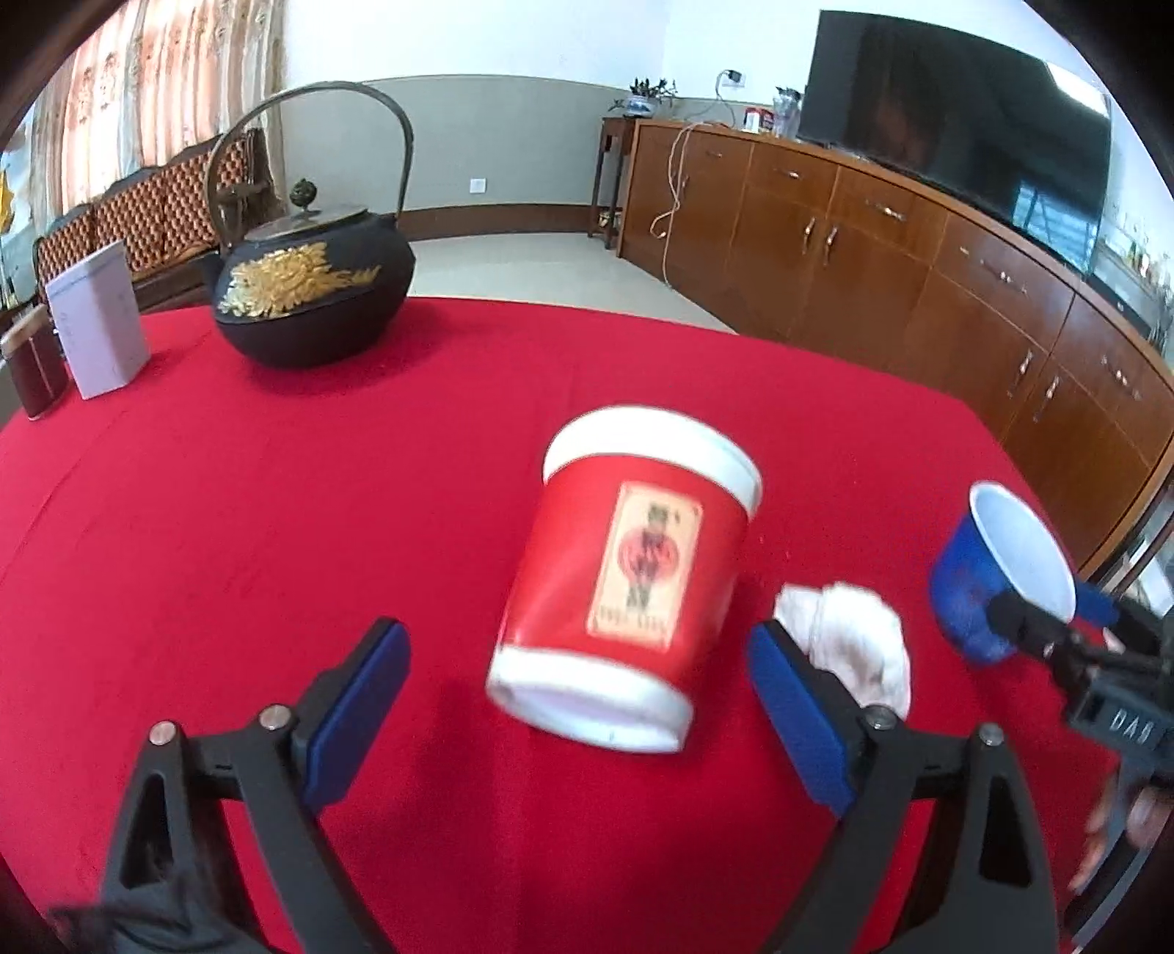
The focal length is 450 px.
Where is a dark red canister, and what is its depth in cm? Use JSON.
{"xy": [621, 594], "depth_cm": 9.9}
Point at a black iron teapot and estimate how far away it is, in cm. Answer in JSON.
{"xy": [312, 286], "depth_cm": 19.8}
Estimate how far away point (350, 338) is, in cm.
24.4
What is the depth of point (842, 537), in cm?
19.1
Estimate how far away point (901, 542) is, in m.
0.19
